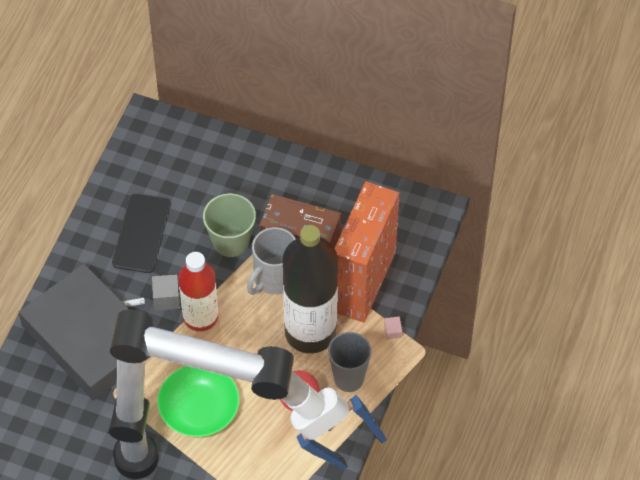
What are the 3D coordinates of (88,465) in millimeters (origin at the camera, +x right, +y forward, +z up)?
(-375, 3341, -365)

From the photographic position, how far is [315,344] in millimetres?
3424

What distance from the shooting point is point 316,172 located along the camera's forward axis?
3.64 m

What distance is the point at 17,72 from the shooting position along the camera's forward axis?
4.72m

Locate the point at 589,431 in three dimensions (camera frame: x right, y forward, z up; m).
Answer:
(0.554, 4.243, -0.394)

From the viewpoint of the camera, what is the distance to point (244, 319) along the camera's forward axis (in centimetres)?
348.3

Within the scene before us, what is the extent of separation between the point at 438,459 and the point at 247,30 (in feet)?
3.49

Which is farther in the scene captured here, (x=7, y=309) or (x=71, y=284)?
(x=7, y=309)

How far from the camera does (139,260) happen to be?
353.5cm

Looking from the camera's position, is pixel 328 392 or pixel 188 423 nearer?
pixel 328 392

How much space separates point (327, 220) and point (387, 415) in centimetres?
86.9

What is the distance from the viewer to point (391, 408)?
4.27 metres

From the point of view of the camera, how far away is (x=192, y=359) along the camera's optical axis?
2.97 m

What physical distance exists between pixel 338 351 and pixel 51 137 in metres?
1.45

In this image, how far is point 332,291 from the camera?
10.859 feet

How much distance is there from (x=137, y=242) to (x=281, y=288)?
0.27m

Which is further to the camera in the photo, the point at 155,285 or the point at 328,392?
the point at 155,285

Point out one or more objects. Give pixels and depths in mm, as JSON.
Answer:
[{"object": "phone", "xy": [141, 233], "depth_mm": 3563}, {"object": "cup", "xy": [349, 360], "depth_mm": 3418}]
